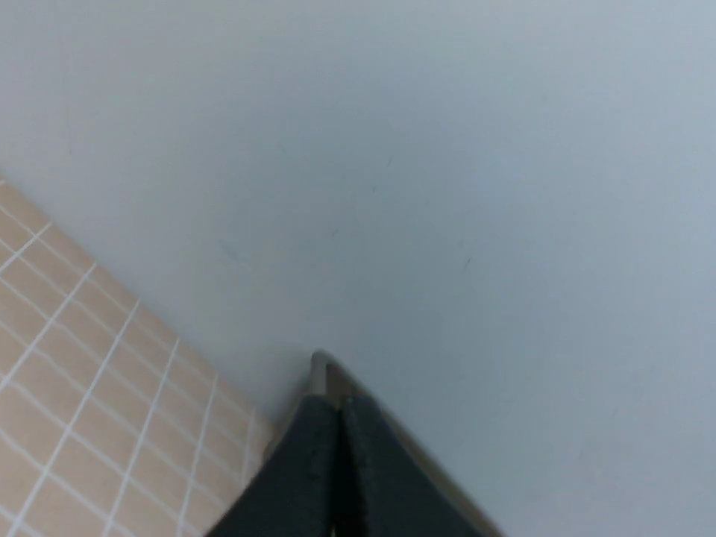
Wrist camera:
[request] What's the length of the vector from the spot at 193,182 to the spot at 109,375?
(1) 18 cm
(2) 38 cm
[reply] 1
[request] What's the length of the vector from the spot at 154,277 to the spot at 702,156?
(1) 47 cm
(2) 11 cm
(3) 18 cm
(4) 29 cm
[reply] 1
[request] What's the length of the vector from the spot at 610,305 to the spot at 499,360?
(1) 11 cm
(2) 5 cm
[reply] 1
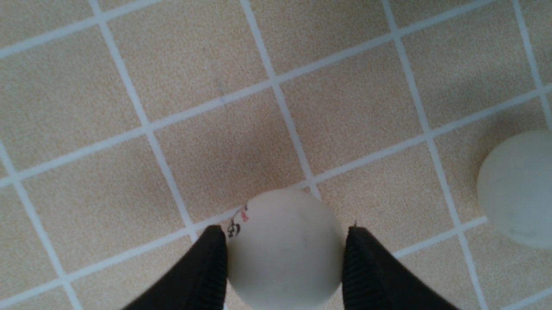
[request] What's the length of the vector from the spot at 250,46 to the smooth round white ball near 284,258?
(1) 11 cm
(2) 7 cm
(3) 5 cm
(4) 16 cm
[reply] 2
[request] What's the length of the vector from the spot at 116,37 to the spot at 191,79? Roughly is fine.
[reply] 3 cm
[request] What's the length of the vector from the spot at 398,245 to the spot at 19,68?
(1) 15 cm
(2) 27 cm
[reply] 1
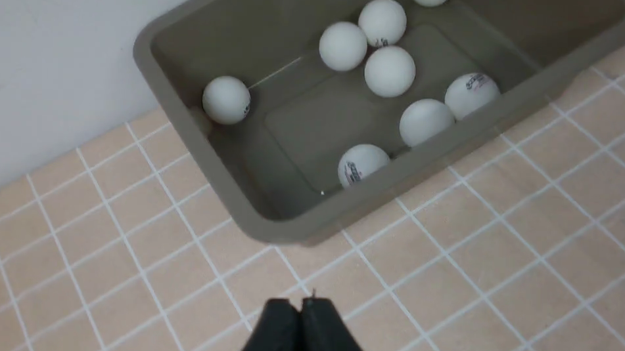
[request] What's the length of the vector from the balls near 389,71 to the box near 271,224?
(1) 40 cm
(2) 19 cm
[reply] 2
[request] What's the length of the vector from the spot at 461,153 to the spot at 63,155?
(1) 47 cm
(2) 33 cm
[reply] 2
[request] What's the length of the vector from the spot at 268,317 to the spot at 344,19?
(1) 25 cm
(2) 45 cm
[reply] 2
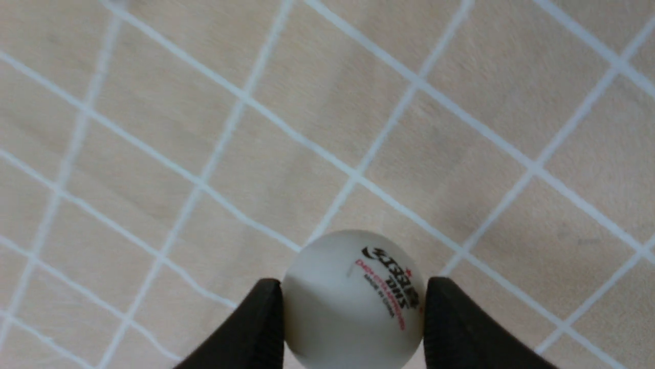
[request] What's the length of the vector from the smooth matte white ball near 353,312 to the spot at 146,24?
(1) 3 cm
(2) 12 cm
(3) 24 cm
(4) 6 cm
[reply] 2
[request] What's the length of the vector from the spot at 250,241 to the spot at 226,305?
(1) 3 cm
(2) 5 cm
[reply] 1
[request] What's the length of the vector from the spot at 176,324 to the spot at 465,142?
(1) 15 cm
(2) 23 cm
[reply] 1
